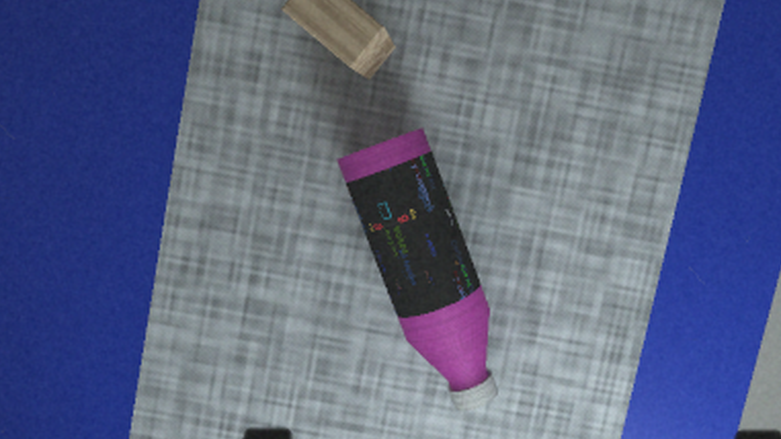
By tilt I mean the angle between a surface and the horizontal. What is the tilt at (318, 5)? 0 degrees
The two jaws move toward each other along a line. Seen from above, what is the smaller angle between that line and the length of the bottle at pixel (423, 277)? 69 degrees
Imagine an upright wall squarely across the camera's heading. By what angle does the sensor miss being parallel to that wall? 82 degrees
